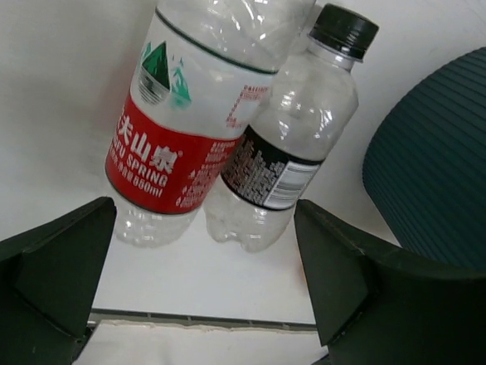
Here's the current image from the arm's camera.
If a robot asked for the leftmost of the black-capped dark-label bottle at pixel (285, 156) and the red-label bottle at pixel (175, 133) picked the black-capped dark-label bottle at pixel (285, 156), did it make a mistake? yes
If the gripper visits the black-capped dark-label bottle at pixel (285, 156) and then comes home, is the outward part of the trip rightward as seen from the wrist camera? yes
